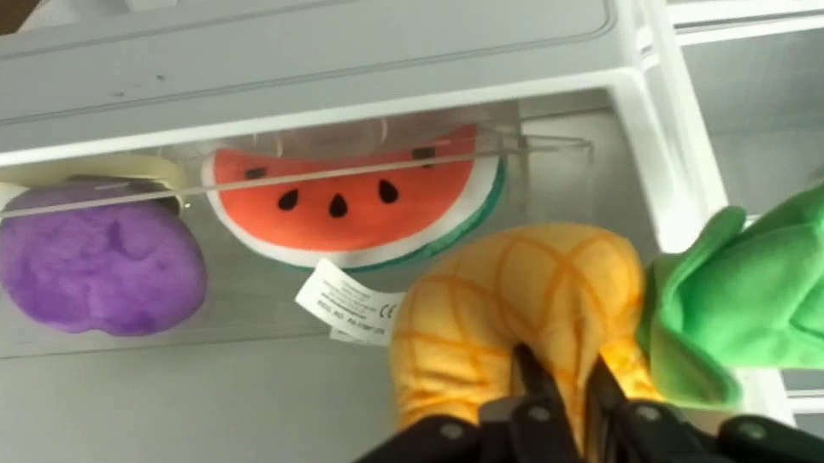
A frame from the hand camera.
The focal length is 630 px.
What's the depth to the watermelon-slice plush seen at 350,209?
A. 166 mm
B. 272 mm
B
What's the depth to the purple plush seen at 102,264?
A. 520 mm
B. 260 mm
B
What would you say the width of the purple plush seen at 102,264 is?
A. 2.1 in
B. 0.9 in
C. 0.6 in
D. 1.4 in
A
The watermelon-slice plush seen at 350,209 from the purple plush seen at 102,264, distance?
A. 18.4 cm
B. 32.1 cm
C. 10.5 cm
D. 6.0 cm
C
